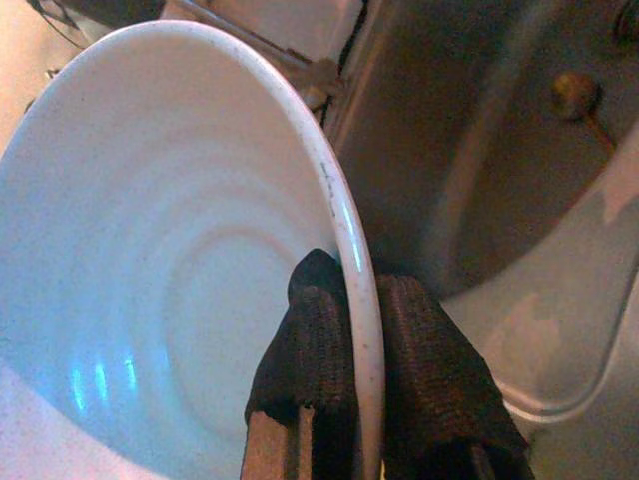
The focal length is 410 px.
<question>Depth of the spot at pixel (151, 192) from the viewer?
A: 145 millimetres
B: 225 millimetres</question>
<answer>A: 145 millimetres</answer>
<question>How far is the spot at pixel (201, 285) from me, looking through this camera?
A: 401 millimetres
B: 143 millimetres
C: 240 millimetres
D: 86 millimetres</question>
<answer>B: 143 millimetres</answer>
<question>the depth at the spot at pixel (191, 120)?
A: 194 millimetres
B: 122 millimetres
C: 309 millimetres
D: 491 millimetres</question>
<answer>B: 122 millimetres</answer>
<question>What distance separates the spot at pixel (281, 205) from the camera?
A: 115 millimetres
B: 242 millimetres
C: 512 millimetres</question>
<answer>A: 115 millimetres</answer>
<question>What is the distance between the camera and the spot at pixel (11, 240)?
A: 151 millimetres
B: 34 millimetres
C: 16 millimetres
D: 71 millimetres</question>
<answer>A: 151 millimetres</answer>
